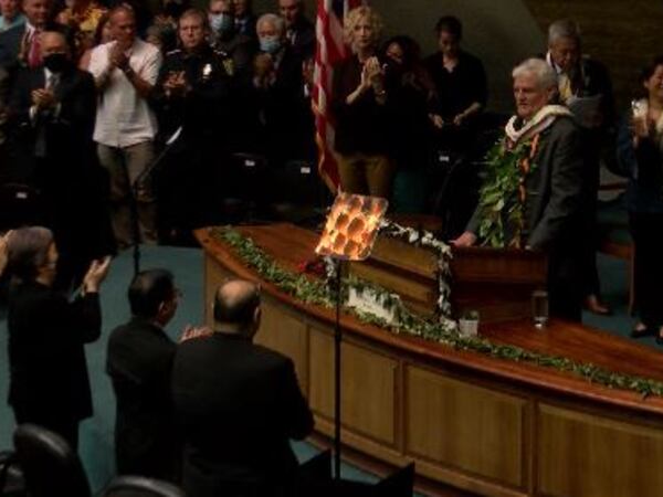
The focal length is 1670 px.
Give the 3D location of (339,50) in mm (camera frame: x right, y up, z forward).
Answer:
(52, 1255, 10580)

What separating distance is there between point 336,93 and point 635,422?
4.47 meters

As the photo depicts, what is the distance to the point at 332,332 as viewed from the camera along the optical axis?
7584 mm

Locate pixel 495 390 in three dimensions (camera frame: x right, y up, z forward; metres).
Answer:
(0.67, -0.58, 6.79)

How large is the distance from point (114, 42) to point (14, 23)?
1.40 metres

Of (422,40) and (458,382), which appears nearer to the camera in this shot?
(458,382)

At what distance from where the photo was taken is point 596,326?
31.5 ft

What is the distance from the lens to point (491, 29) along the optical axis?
40.6 ft

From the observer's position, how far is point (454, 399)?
6982 mm

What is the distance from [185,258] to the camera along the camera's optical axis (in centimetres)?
1154

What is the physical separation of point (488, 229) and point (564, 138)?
602mm

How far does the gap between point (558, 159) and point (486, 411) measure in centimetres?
133

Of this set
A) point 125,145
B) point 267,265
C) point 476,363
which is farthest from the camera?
point 125,145

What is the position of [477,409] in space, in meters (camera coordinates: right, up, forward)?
(0.60, -0.66, 6.88)

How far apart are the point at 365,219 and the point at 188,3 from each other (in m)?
7.88

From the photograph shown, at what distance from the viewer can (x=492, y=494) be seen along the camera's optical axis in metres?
6.88

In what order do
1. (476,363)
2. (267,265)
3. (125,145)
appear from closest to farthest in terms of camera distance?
(476,363) < (267,265) < (125,145)

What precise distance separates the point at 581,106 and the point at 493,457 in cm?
314

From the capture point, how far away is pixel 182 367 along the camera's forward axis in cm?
574

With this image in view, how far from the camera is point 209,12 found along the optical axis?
1284 cm

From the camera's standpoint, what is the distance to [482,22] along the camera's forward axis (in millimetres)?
12446

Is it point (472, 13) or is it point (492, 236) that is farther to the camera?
point (472, 13)

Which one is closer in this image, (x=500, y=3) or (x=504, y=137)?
(x=504, y=137)
